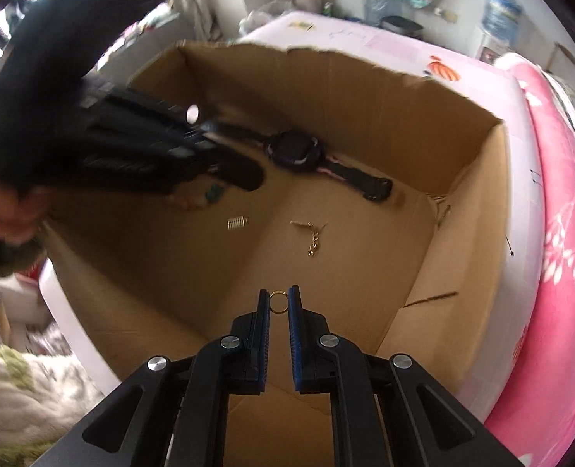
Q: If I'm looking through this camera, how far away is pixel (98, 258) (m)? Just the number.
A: 0.164
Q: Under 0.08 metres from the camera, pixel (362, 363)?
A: yes
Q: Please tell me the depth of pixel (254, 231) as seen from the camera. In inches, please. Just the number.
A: 8.0
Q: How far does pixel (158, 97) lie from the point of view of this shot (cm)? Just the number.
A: 18.5
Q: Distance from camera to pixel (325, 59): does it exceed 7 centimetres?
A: yes
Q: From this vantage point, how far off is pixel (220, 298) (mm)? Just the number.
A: 187
